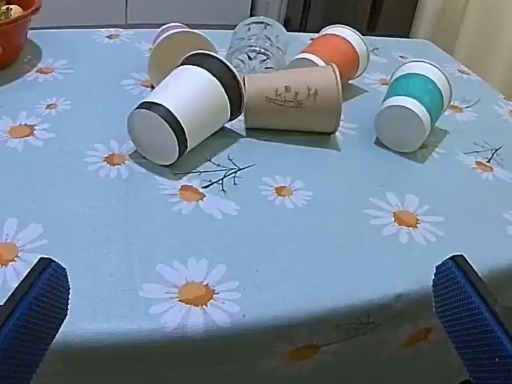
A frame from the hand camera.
Sweeping the brown cup at x=298, y=98 away from the teal-banded cup at x=418, y=95 means moving it which way in the image, right or left?
left
Should the operator aim the camera further left or right to push the teal-banded cup at x=418, y=95 out of the frame sooner?
left
